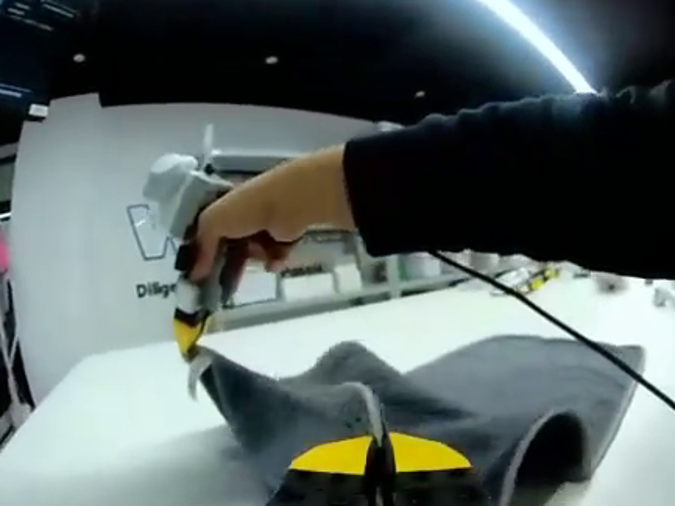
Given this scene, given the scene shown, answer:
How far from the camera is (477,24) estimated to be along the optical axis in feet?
7.176

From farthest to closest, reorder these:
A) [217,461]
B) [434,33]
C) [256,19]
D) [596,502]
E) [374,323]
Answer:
[434,33] → [256,19] → [374,323] → [217,461] → [596,502]

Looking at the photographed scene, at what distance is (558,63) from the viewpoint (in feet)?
6.900

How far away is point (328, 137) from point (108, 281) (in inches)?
100.75

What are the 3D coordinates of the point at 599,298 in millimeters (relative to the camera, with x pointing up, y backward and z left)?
(-119, -789, -811)

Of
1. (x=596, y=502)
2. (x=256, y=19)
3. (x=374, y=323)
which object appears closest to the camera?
(x=596, y=502)

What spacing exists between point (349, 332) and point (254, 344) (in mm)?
256

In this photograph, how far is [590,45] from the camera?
2.089 meters

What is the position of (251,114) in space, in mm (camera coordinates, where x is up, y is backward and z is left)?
(1375, -3002, 862)

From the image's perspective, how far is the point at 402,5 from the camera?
2.001 metres

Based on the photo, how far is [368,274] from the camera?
11.255 feet

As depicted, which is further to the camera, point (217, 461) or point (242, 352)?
point (242, 352)

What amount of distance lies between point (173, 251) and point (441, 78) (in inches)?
120.79

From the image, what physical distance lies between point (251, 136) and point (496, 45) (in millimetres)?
2501

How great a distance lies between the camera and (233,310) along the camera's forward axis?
2263 millimetres

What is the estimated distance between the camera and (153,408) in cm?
41.7

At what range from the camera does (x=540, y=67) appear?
8.916 feet

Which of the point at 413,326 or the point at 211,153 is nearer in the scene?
the point at 413,326

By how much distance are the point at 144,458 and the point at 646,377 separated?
24.80 inches

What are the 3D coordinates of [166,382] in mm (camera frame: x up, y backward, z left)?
(-240, -553, 344)

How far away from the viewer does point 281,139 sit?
313.4cm

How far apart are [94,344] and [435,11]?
3.723 meters

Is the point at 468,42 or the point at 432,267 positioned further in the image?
the point at 432,267
